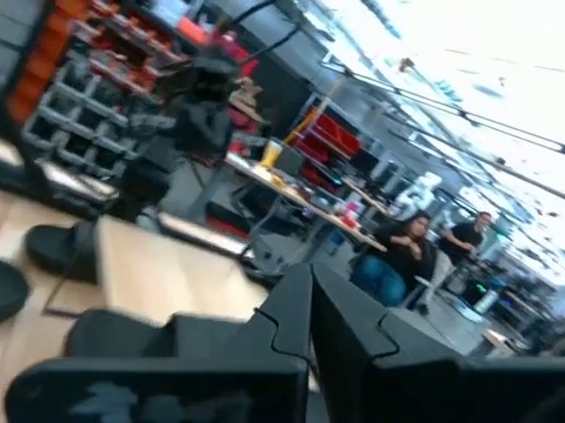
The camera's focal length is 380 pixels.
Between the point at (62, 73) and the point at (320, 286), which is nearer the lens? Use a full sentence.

Between the point at (320, 286) and the point at (62, 73), the lens is nearest to the point at (320, 286).

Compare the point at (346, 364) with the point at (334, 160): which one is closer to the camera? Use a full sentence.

Between the point at (346, 364) and the point at (334, 160), the lens is nearest to the point at (346, 364).

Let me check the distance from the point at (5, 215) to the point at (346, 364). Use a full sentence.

The point at (346, 364) lies at a distance from the point at (5, 215) of about 0.632 m.

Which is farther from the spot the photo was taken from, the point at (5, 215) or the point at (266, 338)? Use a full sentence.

Of the point at (5, 215) and the point at (266, 338), the one farther from the camera is the point at (5, 215).

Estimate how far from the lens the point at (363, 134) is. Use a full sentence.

The range from the camera to the point at (363, 134) is 5.044 m.

